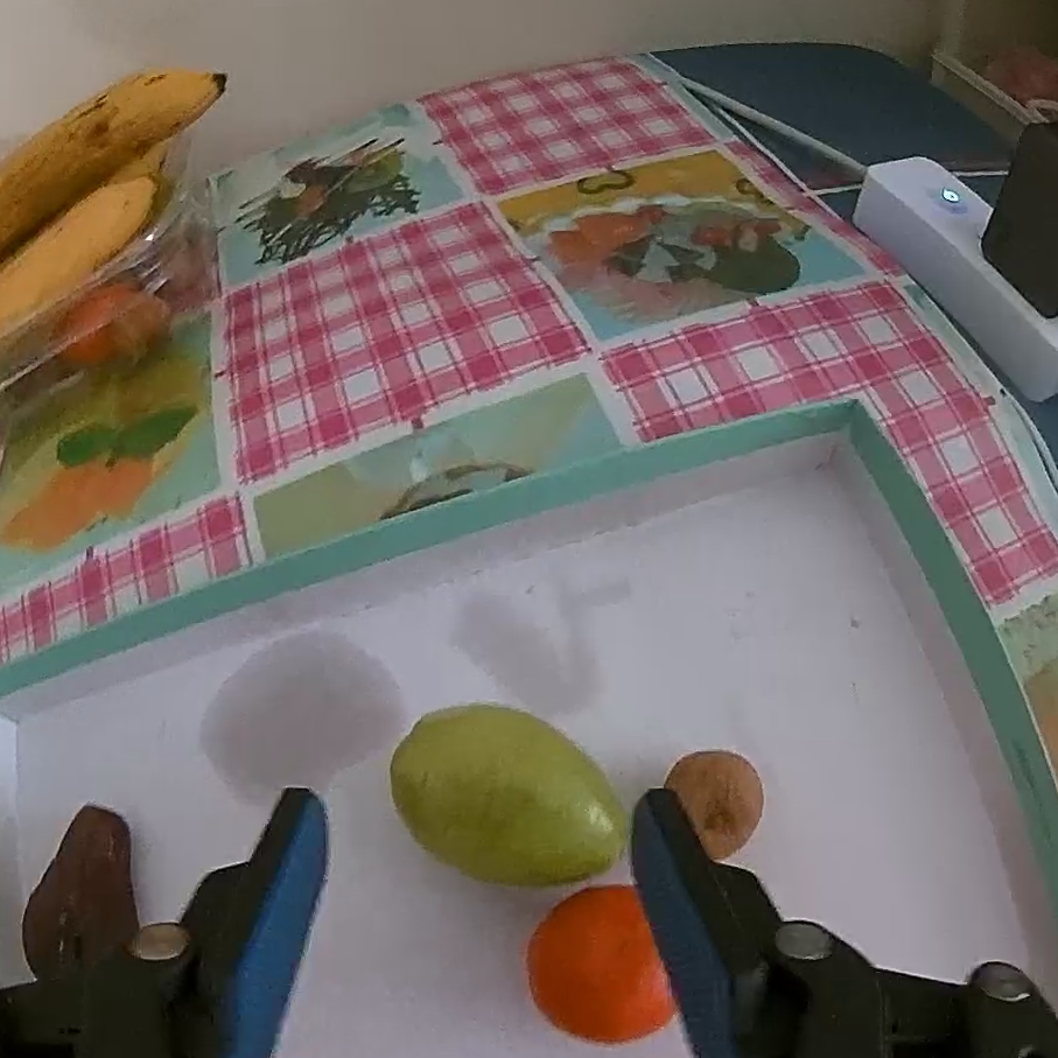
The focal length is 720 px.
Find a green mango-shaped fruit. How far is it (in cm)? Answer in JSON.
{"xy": [492, 791], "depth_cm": 14.3}
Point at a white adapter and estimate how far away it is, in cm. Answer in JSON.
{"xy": [920, 212], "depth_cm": 20.5}
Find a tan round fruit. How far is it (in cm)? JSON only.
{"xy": [720, 786], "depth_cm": 14.8}
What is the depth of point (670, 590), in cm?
19.0
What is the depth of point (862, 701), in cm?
16.9
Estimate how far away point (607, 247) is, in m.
0.244
